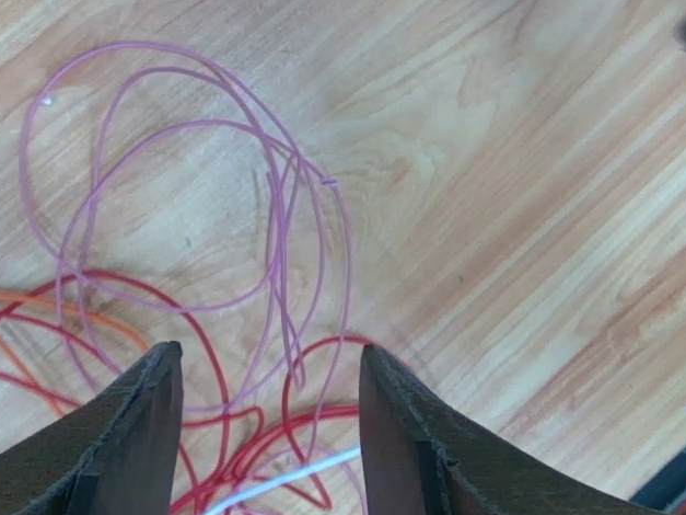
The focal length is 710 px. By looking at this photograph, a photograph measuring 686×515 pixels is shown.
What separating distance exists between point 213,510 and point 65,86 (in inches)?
5.80

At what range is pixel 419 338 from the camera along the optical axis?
255mm

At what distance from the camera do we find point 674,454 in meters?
0.30

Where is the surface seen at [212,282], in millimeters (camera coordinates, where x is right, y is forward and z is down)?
(-43, 227, 8)

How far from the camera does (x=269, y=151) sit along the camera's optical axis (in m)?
0.23

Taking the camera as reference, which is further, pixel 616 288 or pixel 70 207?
pixel 616 288

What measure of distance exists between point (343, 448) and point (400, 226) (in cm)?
8.1

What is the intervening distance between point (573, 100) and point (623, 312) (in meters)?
0.08

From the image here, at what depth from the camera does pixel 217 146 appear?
8.70 inches

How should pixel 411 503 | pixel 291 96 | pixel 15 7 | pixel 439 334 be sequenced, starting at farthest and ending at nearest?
pixel 439 334 > pixel 291 96 > pixel 15 7 > pixel 411 503

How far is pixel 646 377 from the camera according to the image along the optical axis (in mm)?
291

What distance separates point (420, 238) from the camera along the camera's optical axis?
24.9 centimetres

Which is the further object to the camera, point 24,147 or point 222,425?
point 222,425

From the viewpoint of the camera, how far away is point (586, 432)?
287 millimetres

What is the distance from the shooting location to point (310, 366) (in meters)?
0.24

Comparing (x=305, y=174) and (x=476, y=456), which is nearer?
(x=476, y=456)

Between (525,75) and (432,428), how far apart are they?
0.18 metres

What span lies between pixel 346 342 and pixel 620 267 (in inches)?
4.37

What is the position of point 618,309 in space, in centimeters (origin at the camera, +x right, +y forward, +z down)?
(10.4, 28.1, 2.0)

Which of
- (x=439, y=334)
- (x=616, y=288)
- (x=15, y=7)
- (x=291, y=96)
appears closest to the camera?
(x=15, y=7)

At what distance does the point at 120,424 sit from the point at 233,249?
0.446 feet

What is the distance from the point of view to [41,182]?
0.20m

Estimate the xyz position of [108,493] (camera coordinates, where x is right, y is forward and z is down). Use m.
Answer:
(-0.026, 0.076, 0.026)
